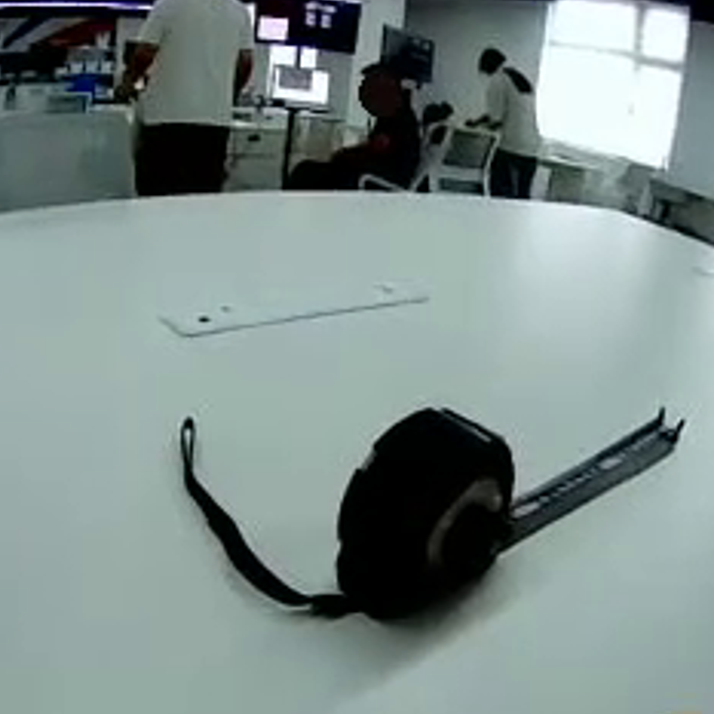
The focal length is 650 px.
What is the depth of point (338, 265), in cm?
80.3
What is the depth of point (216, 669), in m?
0.25
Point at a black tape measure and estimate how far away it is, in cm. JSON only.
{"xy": [433, 513], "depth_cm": 26.1}
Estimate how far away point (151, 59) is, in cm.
263.9
